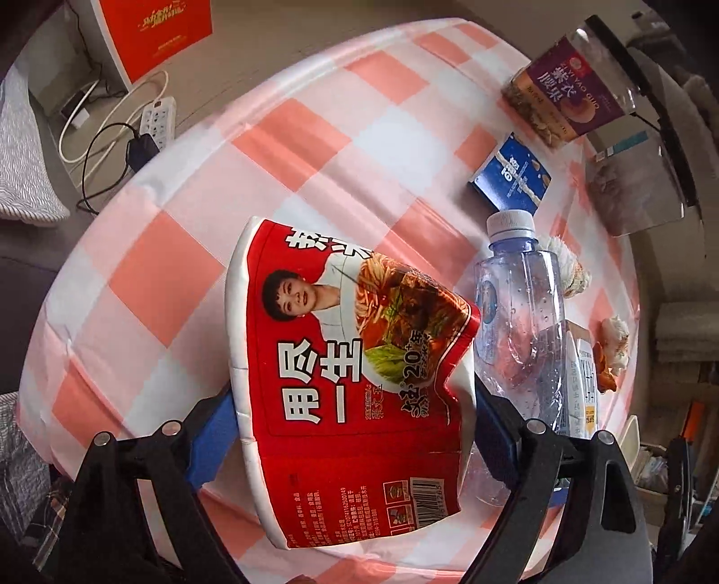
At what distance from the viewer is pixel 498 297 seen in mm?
135

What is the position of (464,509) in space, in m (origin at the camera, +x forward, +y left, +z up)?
(0.160, -0.089, -0.170)

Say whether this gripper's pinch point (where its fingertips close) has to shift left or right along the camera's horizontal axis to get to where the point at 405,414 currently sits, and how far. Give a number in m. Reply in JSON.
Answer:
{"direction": "right", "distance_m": 0.018}

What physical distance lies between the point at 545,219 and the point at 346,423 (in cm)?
23.5

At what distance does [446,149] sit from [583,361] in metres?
0.188

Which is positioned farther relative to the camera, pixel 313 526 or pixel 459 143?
pixel 459 143

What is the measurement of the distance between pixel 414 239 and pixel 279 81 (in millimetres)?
151

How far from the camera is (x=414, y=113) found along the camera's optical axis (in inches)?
6.91

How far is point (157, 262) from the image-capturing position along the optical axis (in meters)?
0.126

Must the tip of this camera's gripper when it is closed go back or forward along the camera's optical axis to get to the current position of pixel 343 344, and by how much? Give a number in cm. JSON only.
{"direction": "back", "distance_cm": 4.3}

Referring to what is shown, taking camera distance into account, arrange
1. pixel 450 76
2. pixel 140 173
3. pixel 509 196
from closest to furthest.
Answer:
1. pixel 140 173
2. pixel 509 196
3. pixel 450 76

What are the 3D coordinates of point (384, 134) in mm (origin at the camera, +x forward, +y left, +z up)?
(167, -21, 112)

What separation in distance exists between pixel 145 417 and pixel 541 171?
0.342 metres

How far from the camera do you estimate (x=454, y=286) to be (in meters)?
0.169

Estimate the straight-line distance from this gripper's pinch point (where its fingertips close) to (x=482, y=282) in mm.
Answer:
86

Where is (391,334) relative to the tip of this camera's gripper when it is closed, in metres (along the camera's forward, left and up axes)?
(-0.042, -0.012, 0.023)

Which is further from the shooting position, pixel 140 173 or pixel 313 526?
pixel 140 173

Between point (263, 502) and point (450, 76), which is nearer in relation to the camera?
point (263, 502)

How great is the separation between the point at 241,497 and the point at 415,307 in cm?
15.1

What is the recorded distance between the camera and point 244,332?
0.275ft

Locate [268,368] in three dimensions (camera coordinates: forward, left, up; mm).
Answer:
(85, 28, -23)

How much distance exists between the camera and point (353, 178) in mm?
158

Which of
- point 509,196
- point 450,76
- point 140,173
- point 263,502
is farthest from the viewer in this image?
point 450,76

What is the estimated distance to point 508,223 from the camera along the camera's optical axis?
0.135 m

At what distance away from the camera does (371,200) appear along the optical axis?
160 millimetres

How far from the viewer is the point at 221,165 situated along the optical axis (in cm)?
13.8
